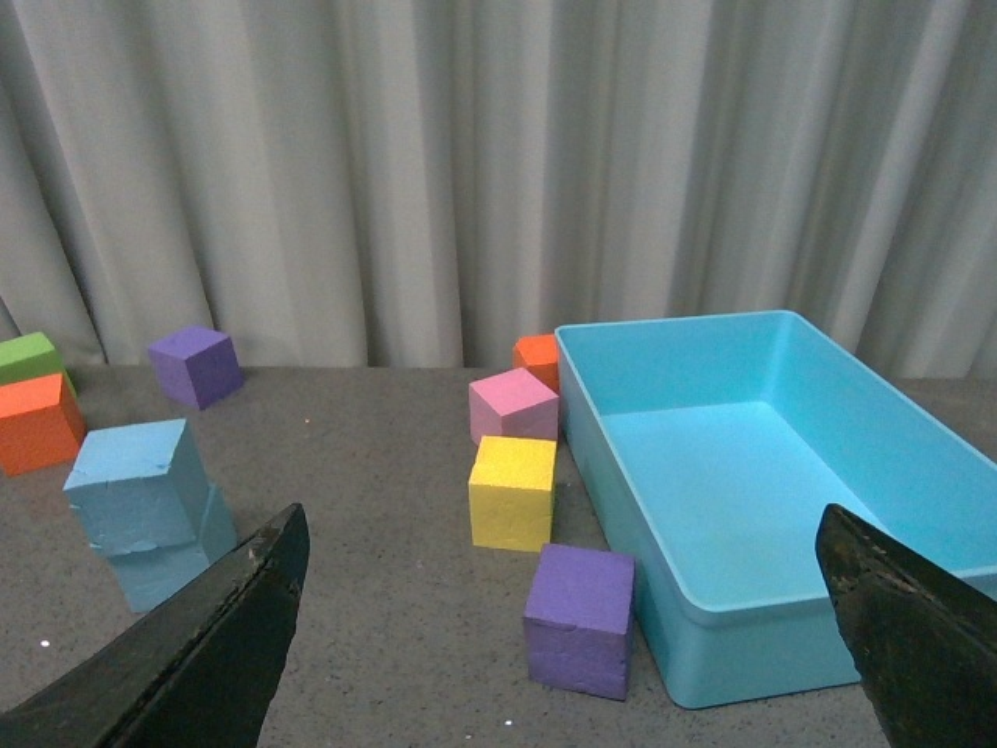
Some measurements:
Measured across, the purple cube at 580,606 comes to 6.1 cm.
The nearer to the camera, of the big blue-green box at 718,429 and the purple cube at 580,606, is the purple cube.
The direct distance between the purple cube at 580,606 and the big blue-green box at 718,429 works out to 31.4 cm.
